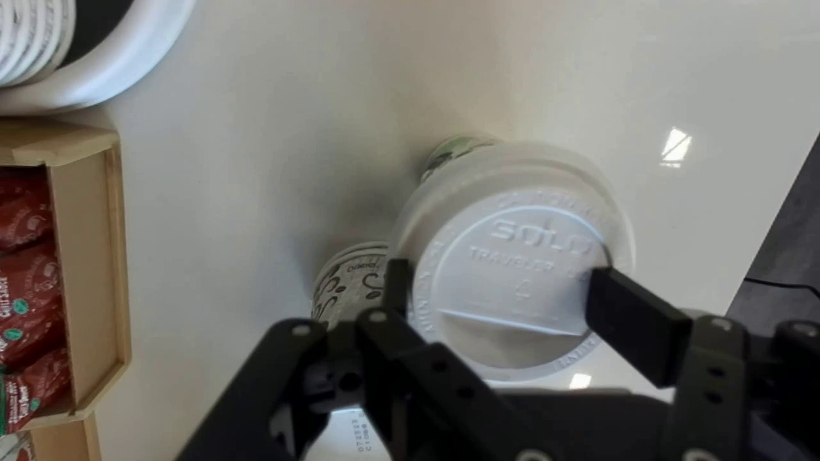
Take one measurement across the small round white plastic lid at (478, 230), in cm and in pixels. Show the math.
Physical span ≈ 6.9 cm
Opposite edges: (417, 190), (585, 302)
Span in pixels = sqrt((585 - 417)^2 + (302 - 190)^2) = 202 px
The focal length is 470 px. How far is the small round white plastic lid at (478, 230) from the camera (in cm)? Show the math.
Depth = focal length * physical span / span in pixels = 470 * 6.9 / 202 = 16.1 cm
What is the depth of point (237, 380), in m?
0.096
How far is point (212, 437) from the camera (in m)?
0.081
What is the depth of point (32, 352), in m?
0.260
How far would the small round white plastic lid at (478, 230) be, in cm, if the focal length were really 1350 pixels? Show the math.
Depth = focal length * physical span / span in pixels = 1350 * 6.9 / 202 = 46.1 cm
